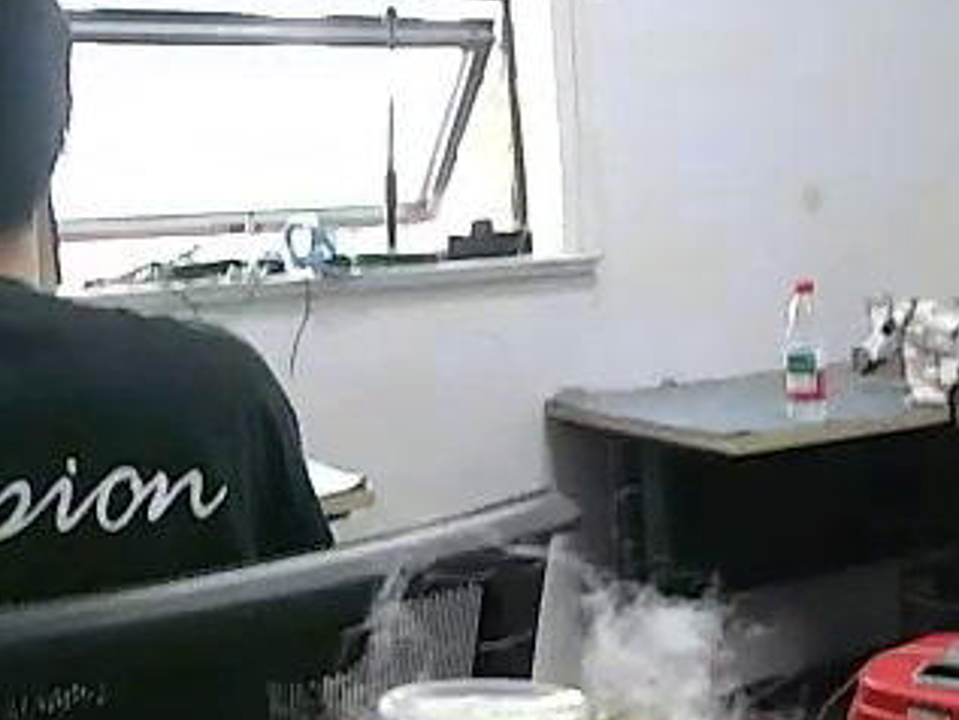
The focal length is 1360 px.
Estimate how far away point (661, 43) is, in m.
2.294
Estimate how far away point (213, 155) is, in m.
2.089
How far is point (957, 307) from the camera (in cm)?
215.8
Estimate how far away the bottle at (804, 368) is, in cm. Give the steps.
Physical size ≈ 20.5 cm
Edges: (800, 282), (807, 421)
Apparent size = √((807 - 800)² + (421 - 282)²) = 139 px
Distance from the camera = focal length · physical size / apparent size = 1360 · 20.5 / 139 = 200.6 cm
